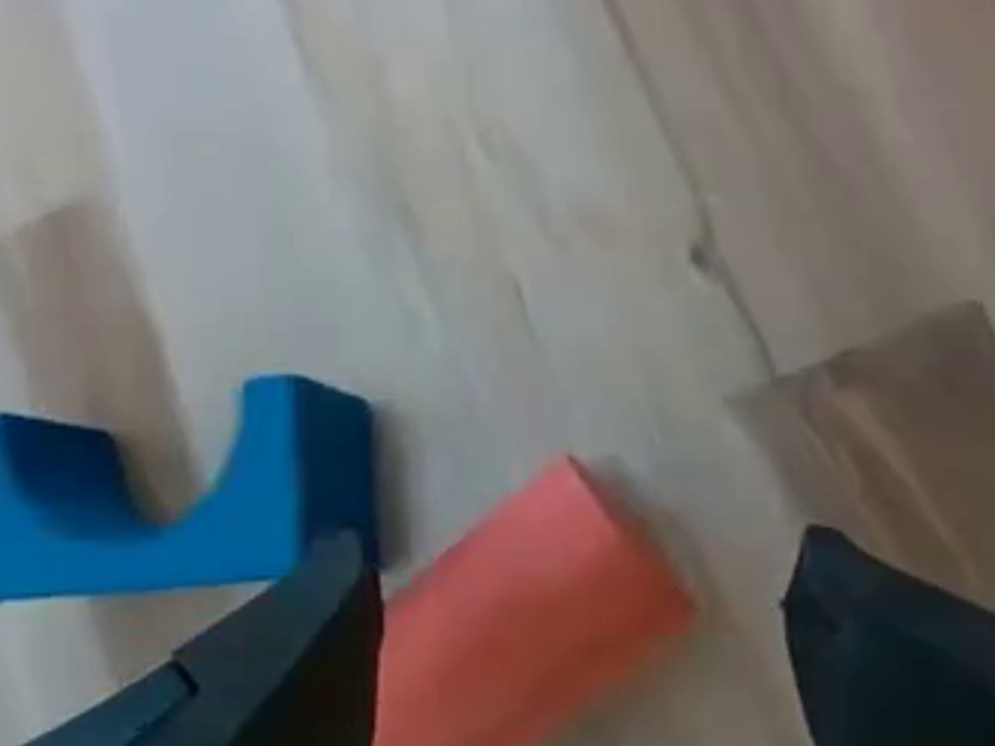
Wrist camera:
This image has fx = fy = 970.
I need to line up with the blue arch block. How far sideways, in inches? left: 3.0 in
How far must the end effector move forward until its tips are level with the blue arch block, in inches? approx. 1.3 in
